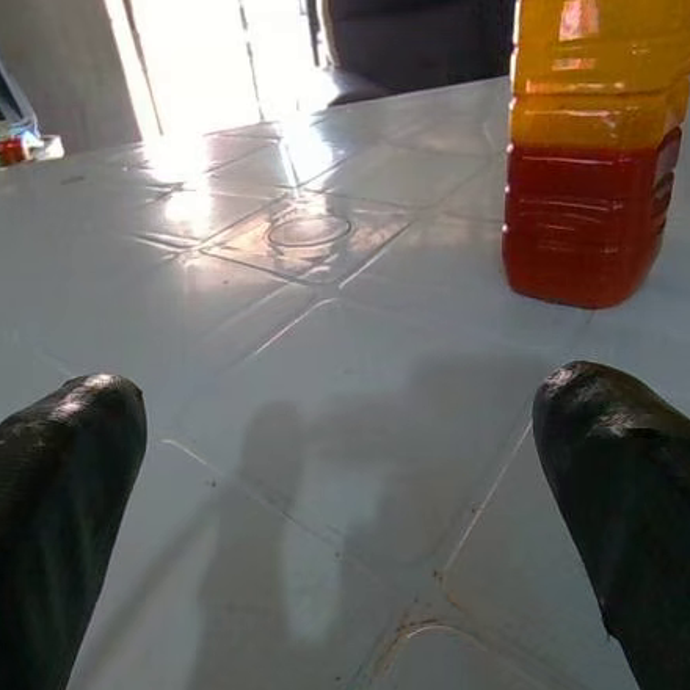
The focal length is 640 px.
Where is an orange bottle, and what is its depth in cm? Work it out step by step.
Location: (601, 66)
Endpoints: (512, 145), (678, 156)
Apparent span = sqrt((678 - 512)^2 + (156 - 145)^2) = 166 px
True span ≈ 5.9 cm
Distance from the camera = focal length * true span / apparent span = 640 * 5.9 / 166 = 22.7 cm
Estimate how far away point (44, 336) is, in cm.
31.6
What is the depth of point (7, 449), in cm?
7.1
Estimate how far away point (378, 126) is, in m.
0.58
